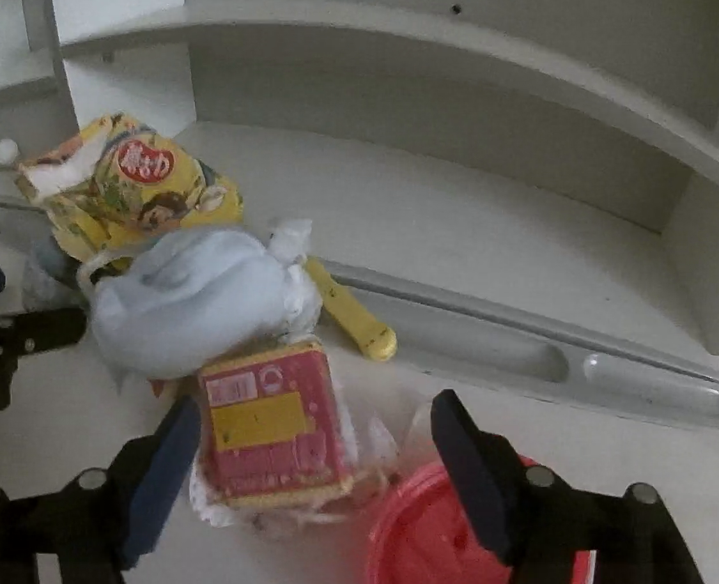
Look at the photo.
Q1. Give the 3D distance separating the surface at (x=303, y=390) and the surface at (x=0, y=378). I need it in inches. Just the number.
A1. 5.4

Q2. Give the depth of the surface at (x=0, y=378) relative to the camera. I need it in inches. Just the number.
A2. 4.5

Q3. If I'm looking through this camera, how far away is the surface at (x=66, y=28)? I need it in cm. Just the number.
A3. 16.4

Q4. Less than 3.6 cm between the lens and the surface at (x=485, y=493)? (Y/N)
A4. N.

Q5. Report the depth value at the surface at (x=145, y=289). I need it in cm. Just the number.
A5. 13.6

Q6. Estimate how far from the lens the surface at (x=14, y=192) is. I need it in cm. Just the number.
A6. 26.6

